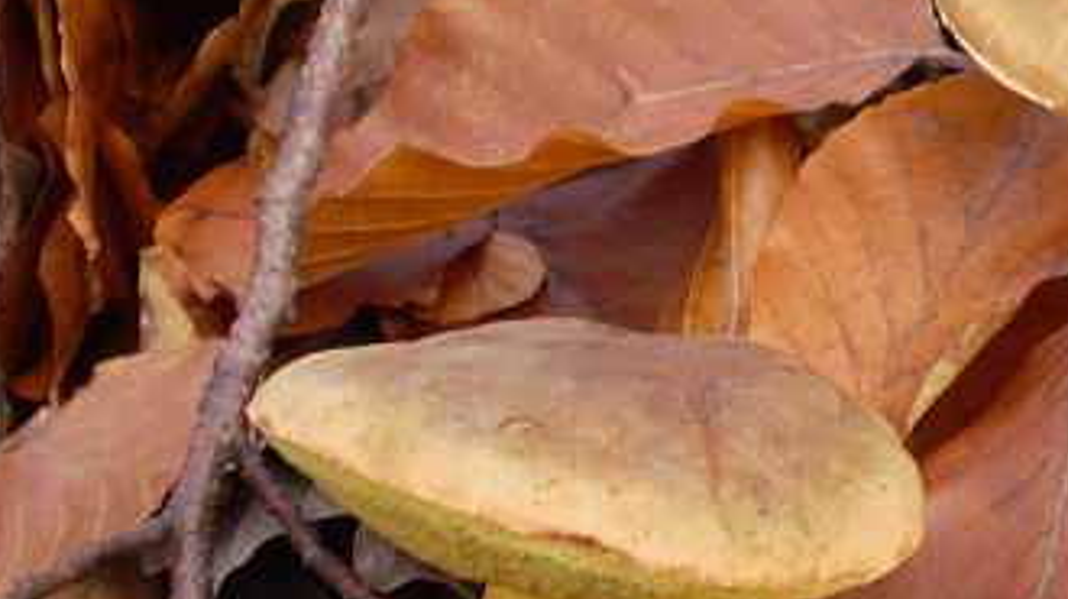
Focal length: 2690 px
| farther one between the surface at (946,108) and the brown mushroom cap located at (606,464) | surface at (946,108) |
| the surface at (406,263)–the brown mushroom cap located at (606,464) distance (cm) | 8 |
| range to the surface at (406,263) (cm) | 29 |
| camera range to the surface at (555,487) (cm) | 21 |
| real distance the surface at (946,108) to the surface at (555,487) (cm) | 8 |
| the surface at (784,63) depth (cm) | 28 |
